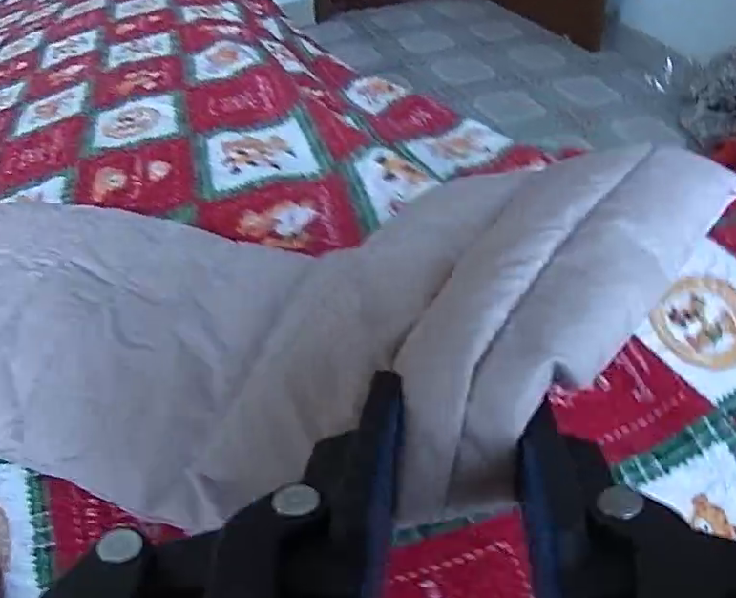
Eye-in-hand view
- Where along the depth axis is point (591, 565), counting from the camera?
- about 6.8 centimetres
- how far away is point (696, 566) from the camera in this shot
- about 6.0 centimetres
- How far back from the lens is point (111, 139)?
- about 44.7 centimetres
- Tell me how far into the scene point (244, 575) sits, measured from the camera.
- about 6.6 centimetres
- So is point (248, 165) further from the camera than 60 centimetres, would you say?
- no
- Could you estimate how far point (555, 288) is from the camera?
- about 11.2 centimetres
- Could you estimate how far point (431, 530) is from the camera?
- about 19.3 centimetres
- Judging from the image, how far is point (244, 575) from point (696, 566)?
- about 5.6 centimetres
